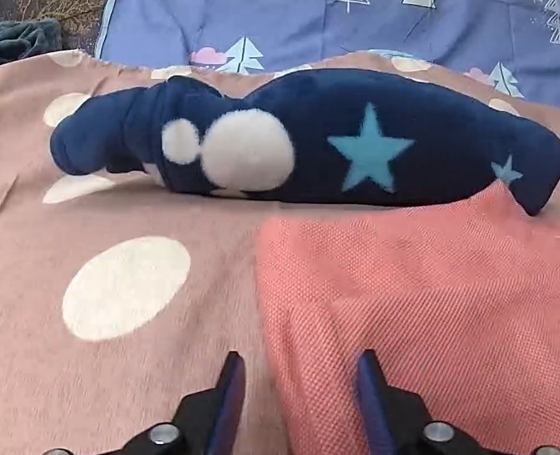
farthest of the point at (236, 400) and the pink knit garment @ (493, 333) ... The pink knit garment @ (493, 333).
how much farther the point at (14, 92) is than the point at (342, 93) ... 0.159 m.
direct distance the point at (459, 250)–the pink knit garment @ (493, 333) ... 0.059 m.
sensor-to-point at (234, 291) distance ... 0.175 m.
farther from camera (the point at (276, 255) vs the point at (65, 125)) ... The point at (65, 125).
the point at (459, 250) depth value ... 0.196 m.
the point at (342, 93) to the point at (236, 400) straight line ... 0.199 m.
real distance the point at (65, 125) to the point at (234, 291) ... 0.192 m.
